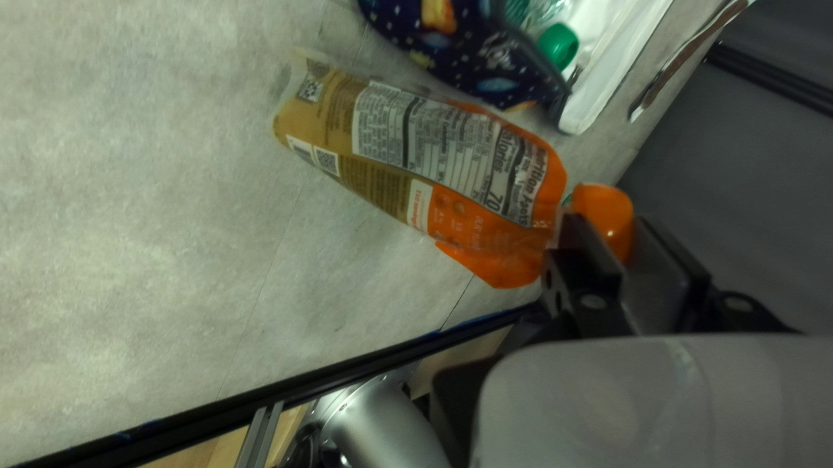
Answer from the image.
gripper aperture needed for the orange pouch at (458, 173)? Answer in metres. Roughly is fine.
It's about 0.05 metres across.

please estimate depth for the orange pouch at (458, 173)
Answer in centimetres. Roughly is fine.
Around 17 centimetres.

